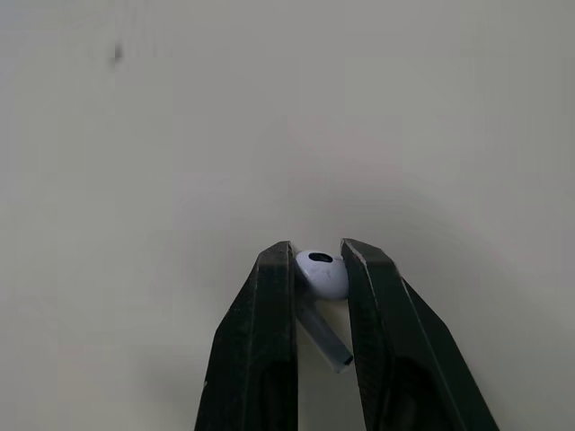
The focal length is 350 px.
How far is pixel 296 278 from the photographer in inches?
3.47

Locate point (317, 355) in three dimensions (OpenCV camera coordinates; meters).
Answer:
(0.007, 0.035, 0.089)

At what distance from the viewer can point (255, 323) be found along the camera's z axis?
65 millimetres

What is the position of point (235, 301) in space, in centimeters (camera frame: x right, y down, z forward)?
(-1.1, 1.7, 7.1)

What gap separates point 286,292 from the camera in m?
0.070

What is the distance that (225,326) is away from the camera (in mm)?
67

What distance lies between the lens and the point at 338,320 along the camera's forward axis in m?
0.093

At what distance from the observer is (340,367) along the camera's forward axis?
0.086 m

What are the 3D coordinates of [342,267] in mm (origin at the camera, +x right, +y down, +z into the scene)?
(14, 13, 90)

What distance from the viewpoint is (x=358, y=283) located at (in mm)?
79

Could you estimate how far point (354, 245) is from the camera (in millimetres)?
91

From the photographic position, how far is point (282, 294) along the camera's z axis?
0.070 metres
